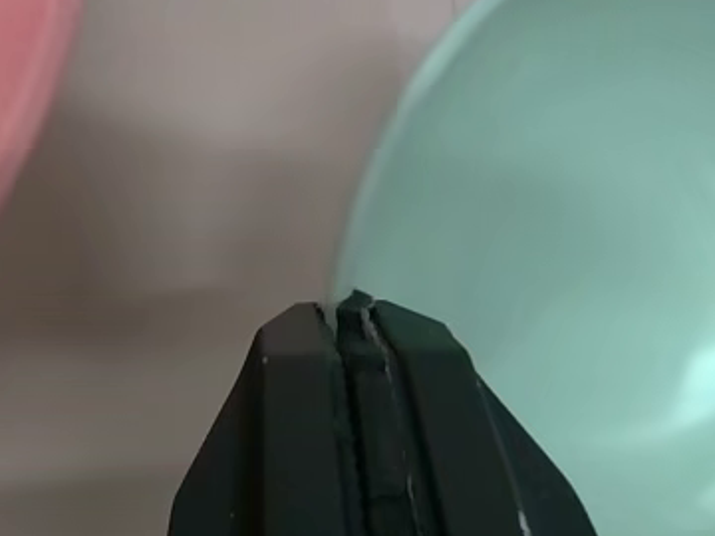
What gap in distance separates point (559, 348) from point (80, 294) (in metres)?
0.085

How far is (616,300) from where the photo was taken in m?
0.147

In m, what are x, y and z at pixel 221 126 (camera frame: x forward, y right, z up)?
(0.157, -0.028, 0.029)

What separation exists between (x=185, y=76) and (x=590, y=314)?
0.291 feet

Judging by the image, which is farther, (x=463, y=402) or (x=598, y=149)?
(x=598, y=149)

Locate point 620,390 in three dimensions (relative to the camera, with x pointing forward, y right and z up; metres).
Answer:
(0.150, 0.048, -0.022)

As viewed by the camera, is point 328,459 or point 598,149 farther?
point 598,149

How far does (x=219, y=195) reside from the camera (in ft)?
0.500

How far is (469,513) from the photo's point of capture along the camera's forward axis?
64 millimetres

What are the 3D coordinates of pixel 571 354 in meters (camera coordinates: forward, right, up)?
(0.149, 0.038, -0.016)

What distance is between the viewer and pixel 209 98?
0.510 ft

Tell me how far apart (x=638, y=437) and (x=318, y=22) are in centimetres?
11.4

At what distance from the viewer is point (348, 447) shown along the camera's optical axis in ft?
0.226

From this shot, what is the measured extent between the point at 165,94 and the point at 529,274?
0.245 feet

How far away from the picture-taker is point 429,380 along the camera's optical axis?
0.245 ft

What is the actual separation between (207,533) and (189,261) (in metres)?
0.087

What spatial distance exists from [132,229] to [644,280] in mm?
92

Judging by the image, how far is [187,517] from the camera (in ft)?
0.208

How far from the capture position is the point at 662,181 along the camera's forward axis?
0.140 meters

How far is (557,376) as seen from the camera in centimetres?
14.8
